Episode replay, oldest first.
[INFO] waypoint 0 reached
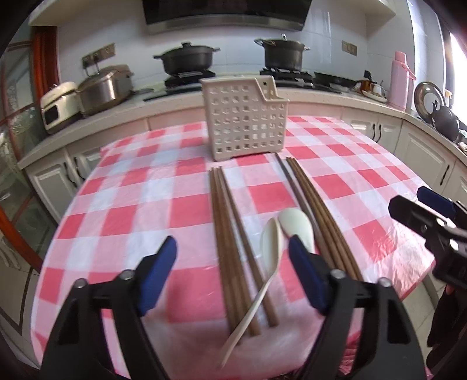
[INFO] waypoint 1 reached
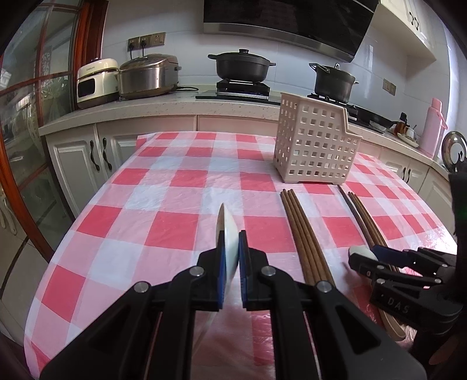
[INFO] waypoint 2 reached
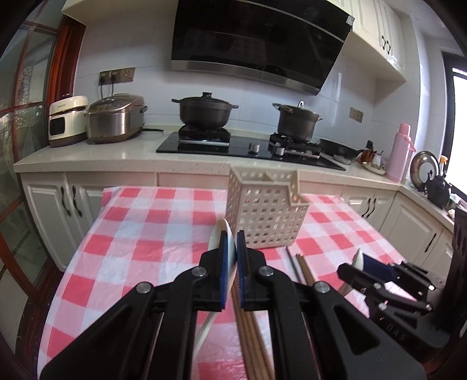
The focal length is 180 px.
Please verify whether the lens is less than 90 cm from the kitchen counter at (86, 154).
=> yes
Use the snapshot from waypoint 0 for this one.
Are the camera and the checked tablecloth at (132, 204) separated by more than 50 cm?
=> no
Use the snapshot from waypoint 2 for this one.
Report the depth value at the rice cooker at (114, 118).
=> 57.4 cm
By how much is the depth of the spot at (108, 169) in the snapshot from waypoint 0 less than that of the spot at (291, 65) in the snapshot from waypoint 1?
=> 50.2 cm
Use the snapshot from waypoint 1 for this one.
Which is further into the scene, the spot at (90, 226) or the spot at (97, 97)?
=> the spot at (97, 97)
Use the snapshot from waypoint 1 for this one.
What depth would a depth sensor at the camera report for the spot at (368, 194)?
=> 29.9 cm
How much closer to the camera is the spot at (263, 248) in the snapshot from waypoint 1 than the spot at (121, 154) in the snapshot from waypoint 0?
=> 21.9 cm
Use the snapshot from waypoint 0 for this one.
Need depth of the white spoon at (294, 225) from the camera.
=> 19.3 cm
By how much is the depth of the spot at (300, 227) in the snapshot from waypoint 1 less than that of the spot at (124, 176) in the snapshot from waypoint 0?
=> 10.5 cm
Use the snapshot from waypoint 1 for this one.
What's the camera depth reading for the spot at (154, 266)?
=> 15.6 cm
